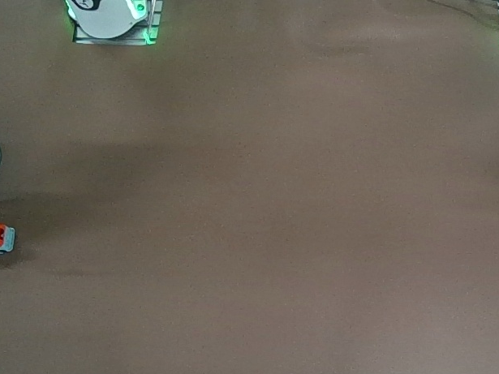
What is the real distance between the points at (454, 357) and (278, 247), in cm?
41.0
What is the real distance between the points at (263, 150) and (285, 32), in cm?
30.1
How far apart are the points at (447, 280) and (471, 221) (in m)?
0.137
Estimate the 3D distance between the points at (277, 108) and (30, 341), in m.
0.698
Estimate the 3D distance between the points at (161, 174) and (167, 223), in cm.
11.6
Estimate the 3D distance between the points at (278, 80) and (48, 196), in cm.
56.1
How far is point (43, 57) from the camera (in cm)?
123.7
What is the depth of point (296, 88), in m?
1.211
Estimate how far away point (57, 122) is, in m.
1.186
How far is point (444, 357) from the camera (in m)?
1.020
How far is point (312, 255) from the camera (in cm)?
108.5
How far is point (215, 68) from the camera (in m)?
1.228
